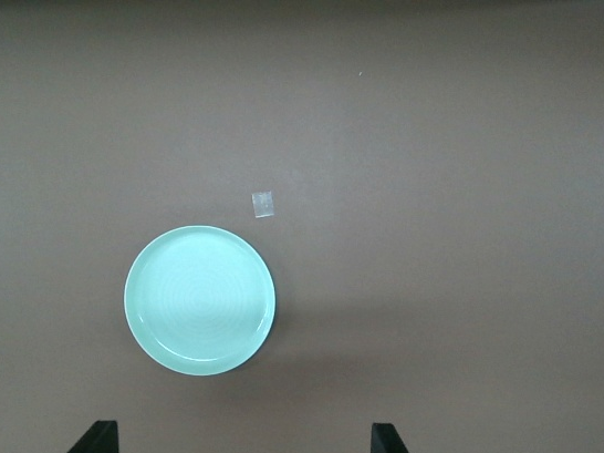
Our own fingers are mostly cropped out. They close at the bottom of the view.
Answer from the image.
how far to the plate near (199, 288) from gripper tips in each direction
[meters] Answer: Left by 0.082 metres, up by 0.008 metres, forward by 0.369 metres
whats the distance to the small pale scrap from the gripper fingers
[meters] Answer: 0.388 metres
